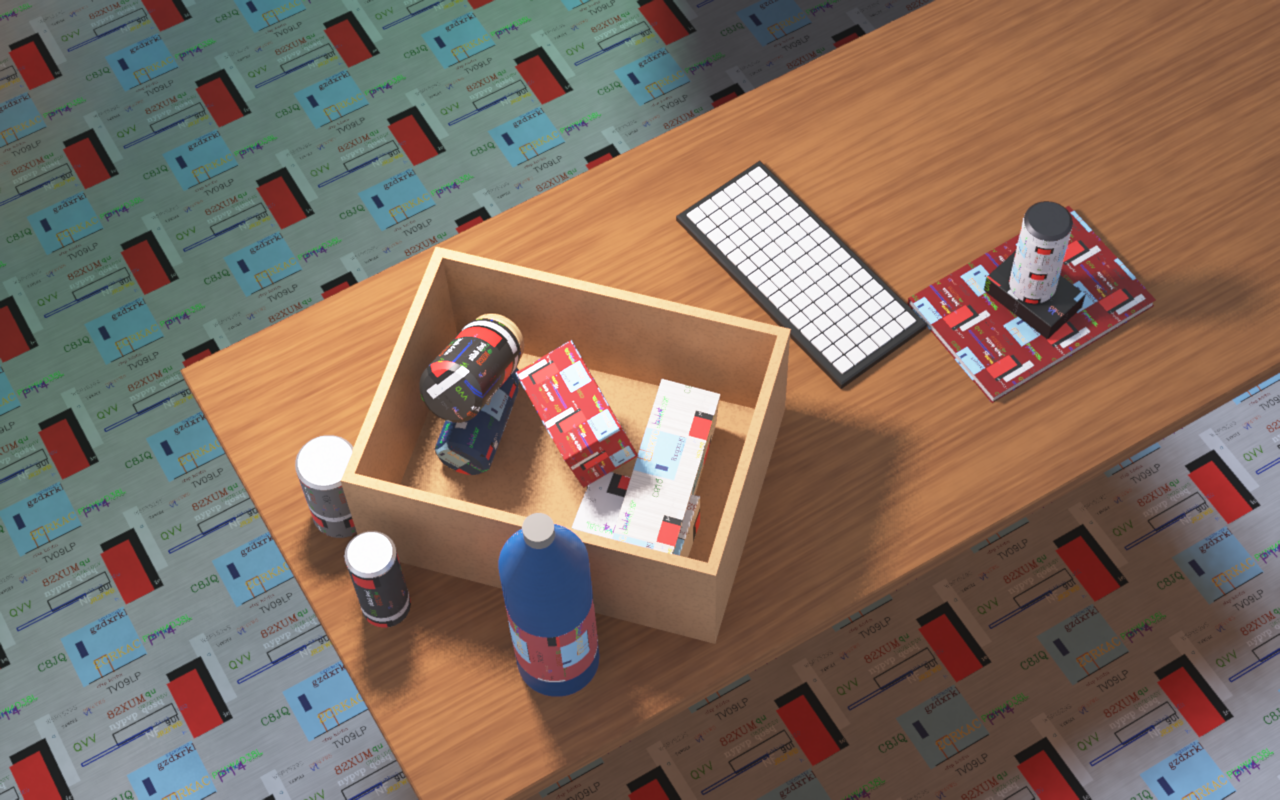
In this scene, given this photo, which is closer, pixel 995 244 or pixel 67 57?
pixel 995 244

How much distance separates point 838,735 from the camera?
2961 millimetres

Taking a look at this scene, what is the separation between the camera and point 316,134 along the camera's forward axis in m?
3.52

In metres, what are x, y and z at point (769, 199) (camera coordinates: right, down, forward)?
(0.155, -0.239, 2.514)

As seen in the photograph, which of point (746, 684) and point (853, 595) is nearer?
point (853, 595)

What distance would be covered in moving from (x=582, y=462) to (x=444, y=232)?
126.2 centimetres

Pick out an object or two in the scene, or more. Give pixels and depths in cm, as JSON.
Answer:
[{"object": "box", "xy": [668, 466], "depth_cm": 226.3}, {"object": "keyboard", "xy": [801, 274], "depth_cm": 246.3}]

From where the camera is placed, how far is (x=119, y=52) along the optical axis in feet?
11.86

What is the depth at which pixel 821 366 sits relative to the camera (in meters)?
2.41

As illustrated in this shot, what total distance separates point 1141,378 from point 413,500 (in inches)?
33.35

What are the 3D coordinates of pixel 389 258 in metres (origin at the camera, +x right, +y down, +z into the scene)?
(-0.403, -0.227, 3.387)

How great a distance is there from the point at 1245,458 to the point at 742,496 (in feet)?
4.20

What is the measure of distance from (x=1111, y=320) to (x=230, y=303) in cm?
151.5

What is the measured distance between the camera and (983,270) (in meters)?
2.46

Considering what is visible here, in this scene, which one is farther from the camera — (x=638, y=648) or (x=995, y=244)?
(x=995, y=244)

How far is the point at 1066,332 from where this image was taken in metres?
2.41

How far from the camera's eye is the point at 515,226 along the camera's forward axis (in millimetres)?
2525

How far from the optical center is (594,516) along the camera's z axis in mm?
2253
